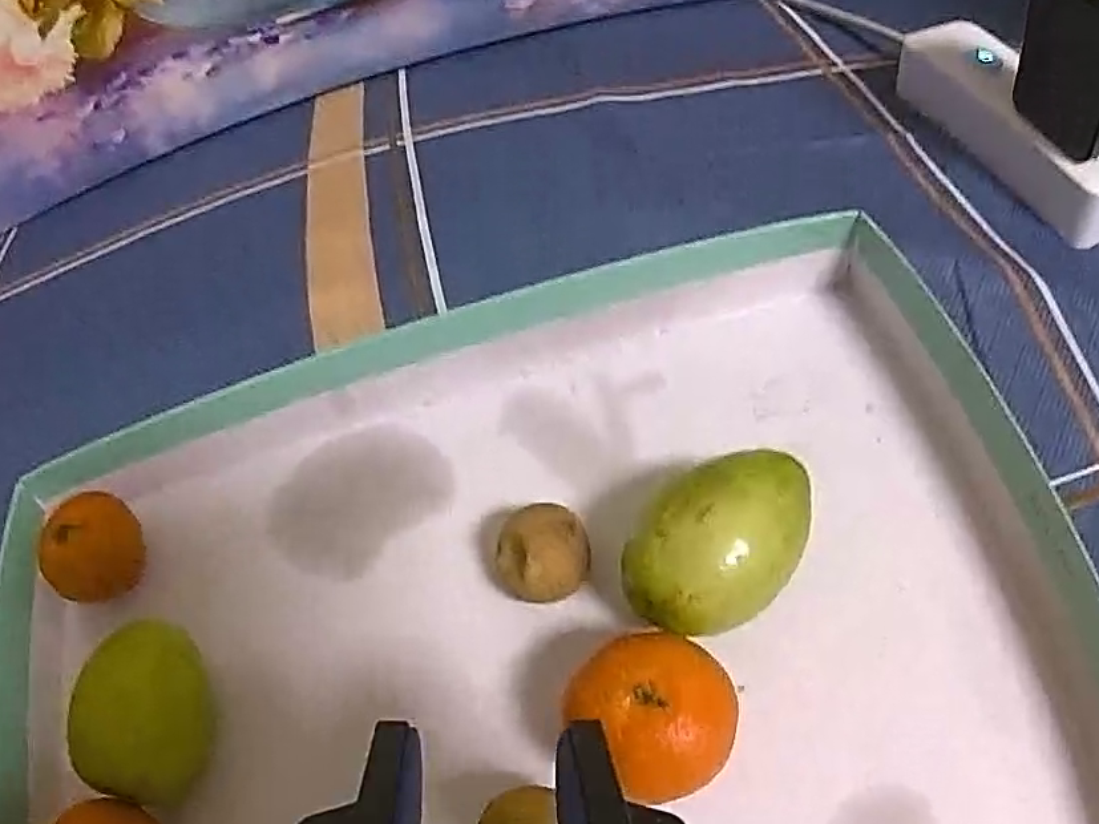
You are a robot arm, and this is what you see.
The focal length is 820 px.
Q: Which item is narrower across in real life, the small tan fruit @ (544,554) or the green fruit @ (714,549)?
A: the small tan fruit
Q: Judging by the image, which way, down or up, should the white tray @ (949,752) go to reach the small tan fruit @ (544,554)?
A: up
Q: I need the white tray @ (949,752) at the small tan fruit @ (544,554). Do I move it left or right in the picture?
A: left
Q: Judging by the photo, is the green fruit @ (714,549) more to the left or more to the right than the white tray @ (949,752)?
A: left
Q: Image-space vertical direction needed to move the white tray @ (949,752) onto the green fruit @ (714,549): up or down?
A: up
